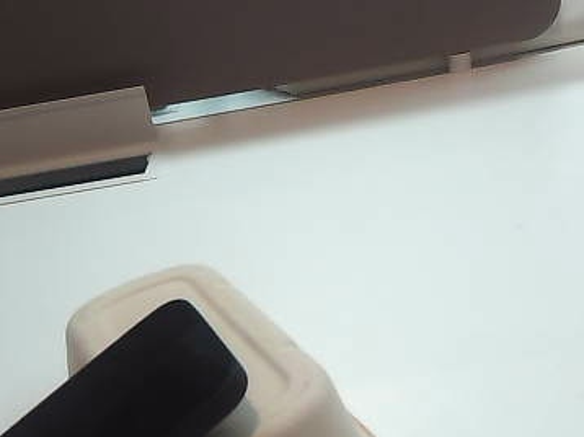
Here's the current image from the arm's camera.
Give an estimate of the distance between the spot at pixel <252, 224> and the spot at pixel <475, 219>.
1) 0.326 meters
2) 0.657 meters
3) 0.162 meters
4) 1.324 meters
3) 0.162 meters
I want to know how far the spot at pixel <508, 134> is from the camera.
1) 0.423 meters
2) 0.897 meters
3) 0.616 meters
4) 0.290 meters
3) 0.616 meters
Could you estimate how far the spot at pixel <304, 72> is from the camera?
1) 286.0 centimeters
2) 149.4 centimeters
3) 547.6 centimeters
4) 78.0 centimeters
4) 78.0 centimeters
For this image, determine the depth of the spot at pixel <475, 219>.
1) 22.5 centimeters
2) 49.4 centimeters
2) 49.4 centimeters
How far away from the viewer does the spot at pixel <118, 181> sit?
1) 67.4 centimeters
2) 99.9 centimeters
1) 67.4 centimeters
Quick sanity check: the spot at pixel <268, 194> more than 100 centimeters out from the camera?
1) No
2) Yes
1) No
